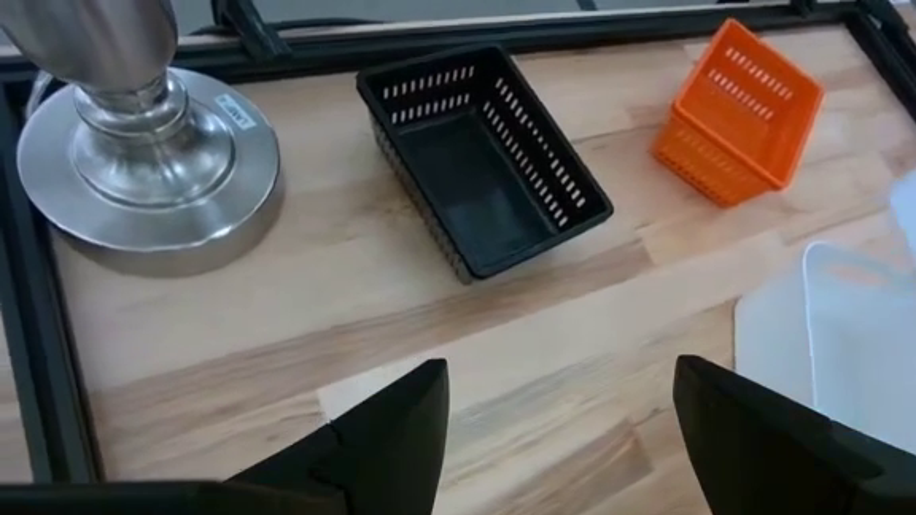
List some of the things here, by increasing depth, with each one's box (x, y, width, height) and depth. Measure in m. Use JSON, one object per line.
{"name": "silver metal lamp base", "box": [17, 68, 266, 209], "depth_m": 0.288}
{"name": "black plastic basket", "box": [358, 46, 254, 237], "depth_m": 0.394}
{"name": "orange plastic basket", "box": [652, 19, 172, 188], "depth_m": 0.514}

